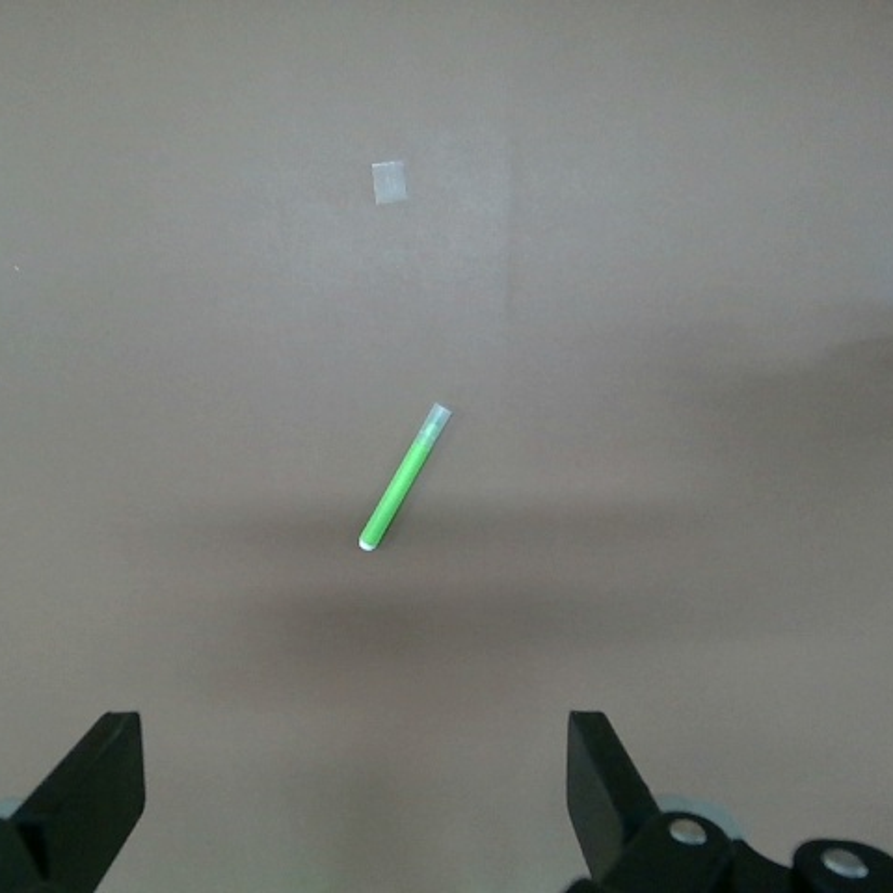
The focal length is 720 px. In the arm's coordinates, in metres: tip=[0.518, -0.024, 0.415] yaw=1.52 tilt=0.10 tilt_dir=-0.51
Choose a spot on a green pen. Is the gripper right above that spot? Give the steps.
Green pen: at (410, 466)
Spot straight below the gripper: (412, 437)
Offset right in the image ≈ -0.003 m
Offset up in the image ≈ -0.022 m
Image right, in the arm's axes = (cos(yaw), sin(yaw)) = (cos(1.52), sin(1.52)) = (0.051, 0.999)
Image up, in the arm's axes = (-sin(yaw), cos(yaw)) = (-0.999, 0.051)
Move = offset right * image right + offset up * image up = -0.003 * (0.051, 0.999) + (-0.022) * (-0.999, 0.051) = (0.022, -0.004) m
New position = tip + move = (0.518, -0.024) + (0.022, -0.004) = (0.540, -0.028) m
Length of the move = sqrt(0.022^2 + (-0.004)^2) = 0.022 m
Lined up (within 0.02 m)? 0.022 >= 0.02, so no
